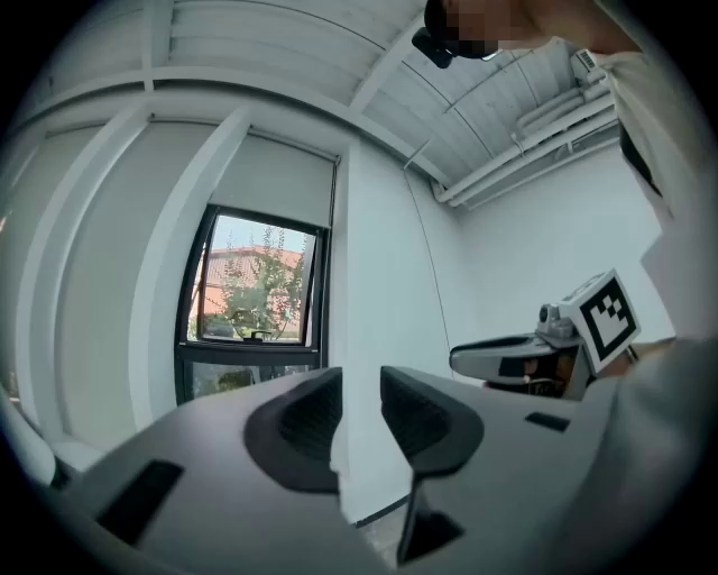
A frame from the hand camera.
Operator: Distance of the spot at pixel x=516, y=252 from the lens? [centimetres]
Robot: That's 127.2 centimetres.
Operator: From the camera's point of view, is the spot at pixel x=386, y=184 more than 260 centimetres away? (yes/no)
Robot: No
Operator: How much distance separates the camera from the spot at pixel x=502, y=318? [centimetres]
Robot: About 131.4 centimetres from the camera.
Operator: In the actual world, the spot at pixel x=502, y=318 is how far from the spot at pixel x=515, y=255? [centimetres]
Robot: Roughly 62.1 centimetres.
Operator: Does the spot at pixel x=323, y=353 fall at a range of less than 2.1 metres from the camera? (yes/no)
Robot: Yes
